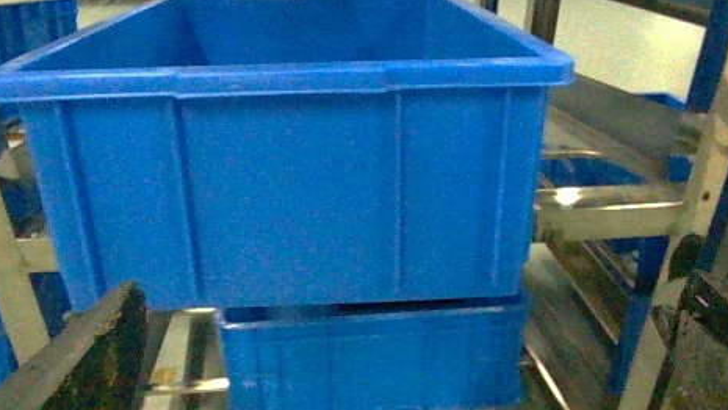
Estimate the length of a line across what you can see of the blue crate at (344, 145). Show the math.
Real size ≈ 31.3 cm
Endpoints: (32, 157), (541, 138)
Size in the image = sqrt((541 - 32)^2 + (157 - 138)^2) = 509 px
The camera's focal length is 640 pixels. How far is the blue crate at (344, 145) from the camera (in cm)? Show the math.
Distance = focal length * real size / size in the image = 640 * 31.3 / 509 = 39.4 cm
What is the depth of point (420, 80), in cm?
36.6
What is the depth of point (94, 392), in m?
0.081
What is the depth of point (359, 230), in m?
0.412
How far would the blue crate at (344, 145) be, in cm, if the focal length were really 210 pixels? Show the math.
Distance = focal length * real size / size in the image = 210 * 31.3 / 509 = 12.9 cm
